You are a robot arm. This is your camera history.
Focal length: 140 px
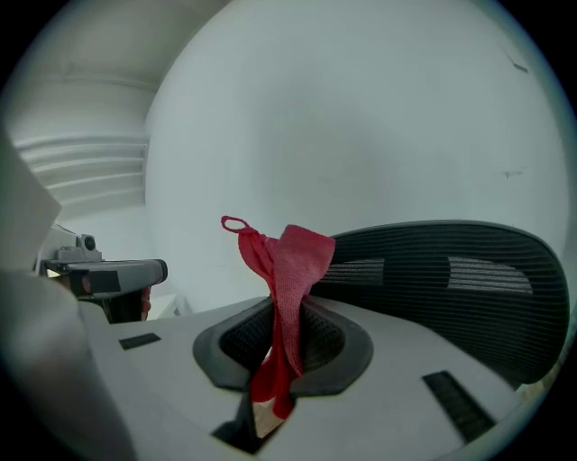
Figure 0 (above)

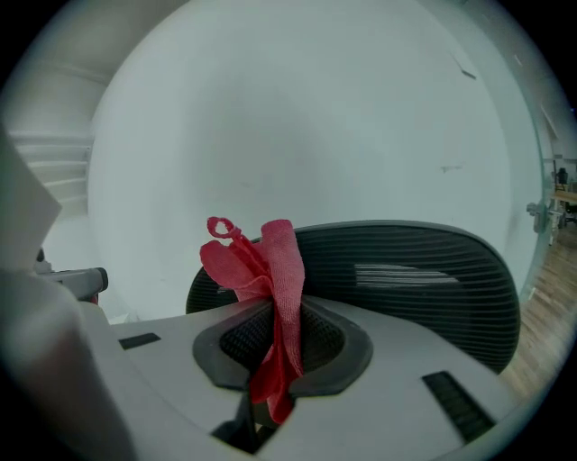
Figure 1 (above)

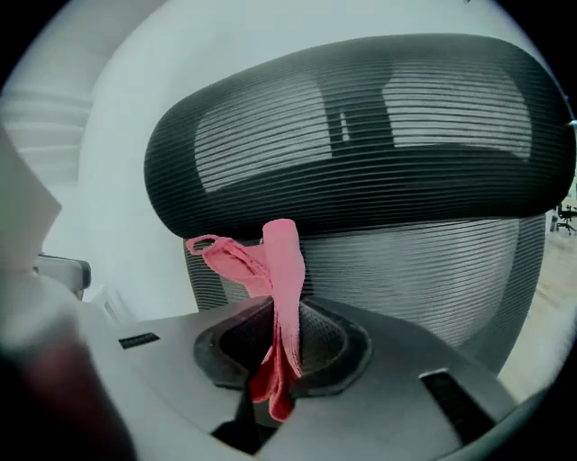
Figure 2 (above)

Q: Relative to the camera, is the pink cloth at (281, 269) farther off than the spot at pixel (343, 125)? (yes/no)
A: yes
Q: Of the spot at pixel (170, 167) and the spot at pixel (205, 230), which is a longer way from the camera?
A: the spot at pixel (205, 230)
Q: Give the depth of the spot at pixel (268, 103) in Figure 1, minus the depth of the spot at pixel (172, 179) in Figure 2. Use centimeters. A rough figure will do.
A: 10 centimeters
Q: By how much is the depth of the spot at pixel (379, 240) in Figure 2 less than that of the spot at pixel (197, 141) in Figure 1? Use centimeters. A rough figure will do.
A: 12 centimeters
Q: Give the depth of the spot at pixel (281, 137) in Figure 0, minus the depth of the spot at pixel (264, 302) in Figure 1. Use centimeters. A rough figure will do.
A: 17 centimeters
